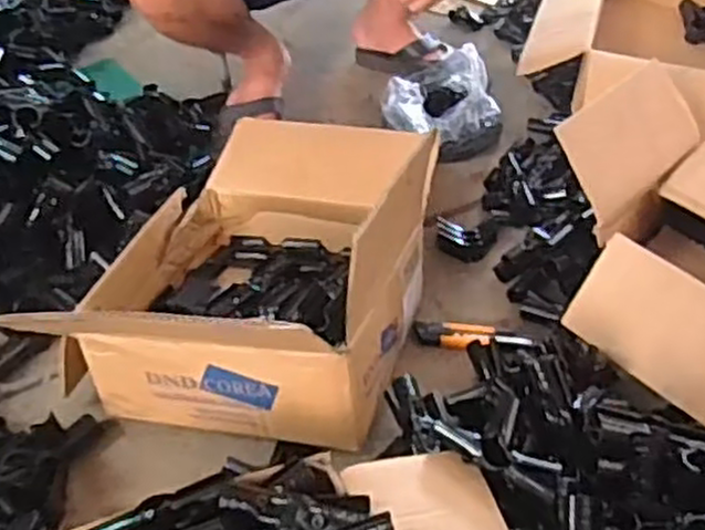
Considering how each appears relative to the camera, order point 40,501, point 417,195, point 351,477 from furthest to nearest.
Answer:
point 417,195 → point 40,501 → point 351,477

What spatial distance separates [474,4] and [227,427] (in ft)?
3.712

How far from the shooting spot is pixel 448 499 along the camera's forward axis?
2.582 feet

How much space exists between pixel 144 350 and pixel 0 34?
3.060 feet

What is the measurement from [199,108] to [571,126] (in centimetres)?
73.7

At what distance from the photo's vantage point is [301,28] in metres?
1.734

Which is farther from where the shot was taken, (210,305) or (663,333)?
(210,305)

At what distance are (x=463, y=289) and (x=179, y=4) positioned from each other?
0.565 m

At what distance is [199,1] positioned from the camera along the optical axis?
3.796 ft

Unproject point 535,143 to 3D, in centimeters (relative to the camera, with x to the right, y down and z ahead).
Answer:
(30.9, -20.6, 133.4)

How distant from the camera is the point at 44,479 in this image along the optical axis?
0.918 metres

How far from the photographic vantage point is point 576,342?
3.106 ft

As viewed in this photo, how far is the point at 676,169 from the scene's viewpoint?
1.080m

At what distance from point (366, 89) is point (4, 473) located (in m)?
0.911

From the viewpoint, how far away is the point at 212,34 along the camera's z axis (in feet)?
4.113

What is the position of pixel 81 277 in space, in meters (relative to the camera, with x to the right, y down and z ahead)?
(-0.360, 0.009, 1.151)

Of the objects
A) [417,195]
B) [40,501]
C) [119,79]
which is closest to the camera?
[40,501]

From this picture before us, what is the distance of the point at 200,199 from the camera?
113.8 centimetres

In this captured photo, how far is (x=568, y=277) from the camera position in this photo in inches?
43.38

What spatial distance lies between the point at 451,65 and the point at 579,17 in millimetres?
248

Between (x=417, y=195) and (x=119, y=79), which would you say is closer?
(x=417, y=195)

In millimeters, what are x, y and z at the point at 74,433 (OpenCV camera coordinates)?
(-312, 184, 1004)

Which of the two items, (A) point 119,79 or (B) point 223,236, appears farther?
(A) point 119,79
